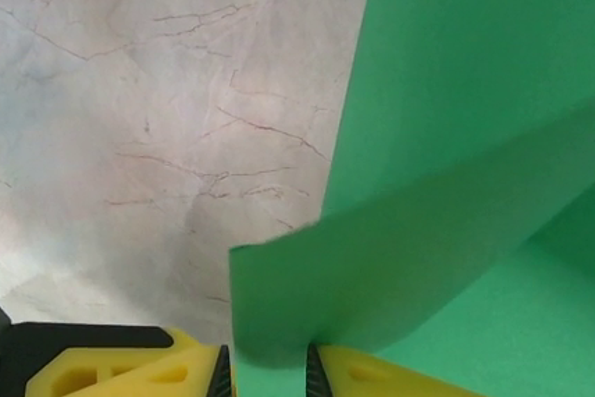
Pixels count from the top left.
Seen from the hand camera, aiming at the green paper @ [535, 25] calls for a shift up.
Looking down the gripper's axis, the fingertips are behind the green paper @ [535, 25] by 0.03 meters.
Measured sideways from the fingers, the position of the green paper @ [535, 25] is 0.05 meters right.
